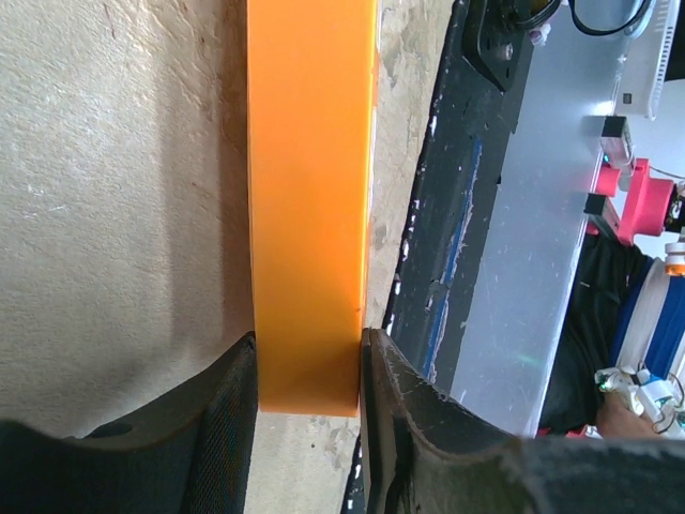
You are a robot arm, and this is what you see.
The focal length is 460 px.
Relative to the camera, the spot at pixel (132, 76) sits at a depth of eleven centimetres.
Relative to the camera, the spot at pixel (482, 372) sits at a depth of forty-one centimetres.
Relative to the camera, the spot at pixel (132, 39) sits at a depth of eleven centimetres.
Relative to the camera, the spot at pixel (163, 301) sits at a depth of thirteen centimetres.
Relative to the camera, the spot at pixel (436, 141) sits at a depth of twenty-five centimetres.
